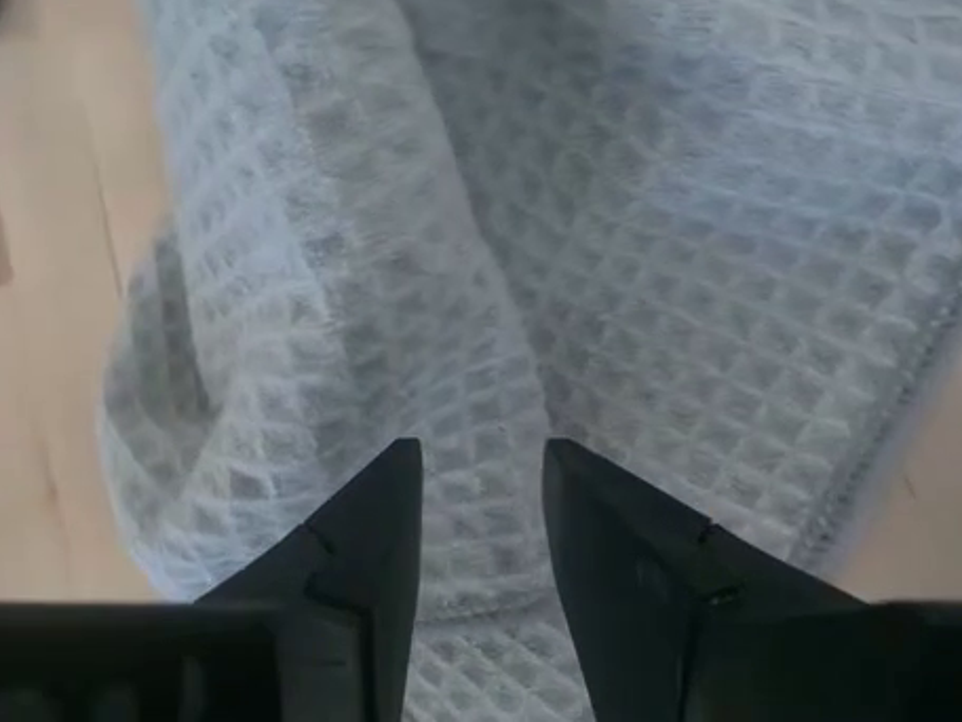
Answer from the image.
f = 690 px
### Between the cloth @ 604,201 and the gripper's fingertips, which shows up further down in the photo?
the gripper's fingertips

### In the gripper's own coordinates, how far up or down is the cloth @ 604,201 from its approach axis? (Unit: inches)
1.4in up

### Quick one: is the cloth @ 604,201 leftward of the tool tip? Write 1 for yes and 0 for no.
0

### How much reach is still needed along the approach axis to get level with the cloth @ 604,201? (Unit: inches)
~1.6in

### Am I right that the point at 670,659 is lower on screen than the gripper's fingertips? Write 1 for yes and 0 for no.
1

